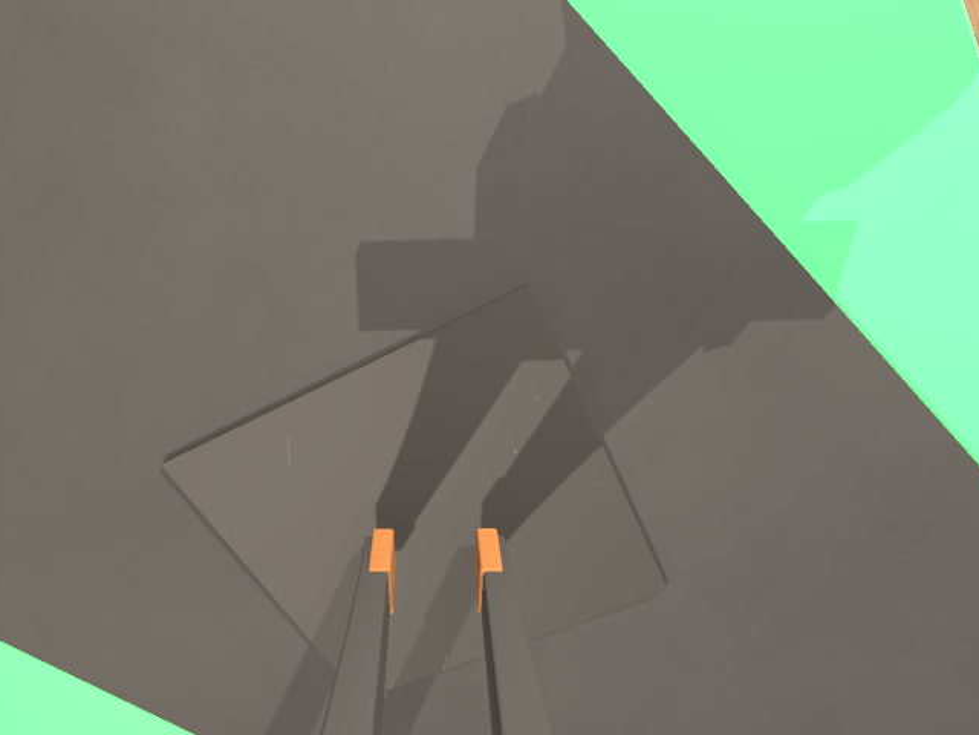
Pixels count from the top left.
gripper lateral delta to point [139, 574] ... 9 cm left
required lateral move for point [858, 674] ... right
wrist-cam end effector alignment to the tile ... 0 cm left, 2 cm up
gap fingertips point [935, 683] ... 18 cm
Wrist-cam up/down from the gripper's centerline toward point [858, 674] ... down
